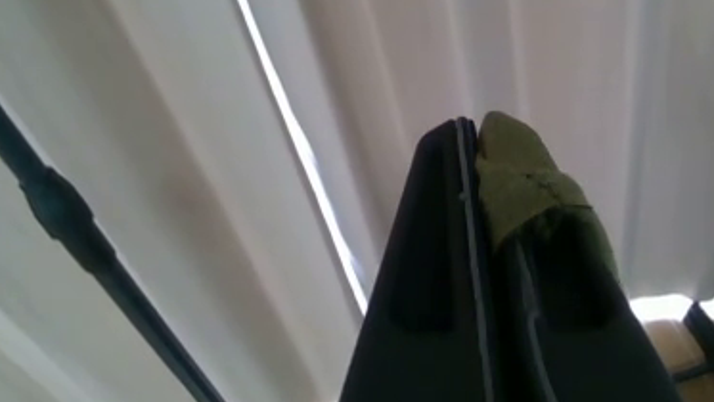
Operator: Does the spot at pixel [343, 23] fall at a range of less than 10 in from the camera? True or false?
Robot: False.
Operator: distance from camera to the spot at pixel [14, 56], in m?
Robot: 0.577 m.
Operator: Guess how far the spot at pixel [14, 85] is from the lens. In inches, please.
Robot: 23.2 in.
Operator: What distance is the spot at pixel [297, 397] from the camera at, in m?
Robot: 1.123 m.
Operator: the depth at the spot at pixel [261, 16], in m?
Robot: 0.571 m.
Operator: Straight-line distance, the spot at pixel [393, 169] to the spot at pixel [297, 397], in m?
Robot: 0.526 m.
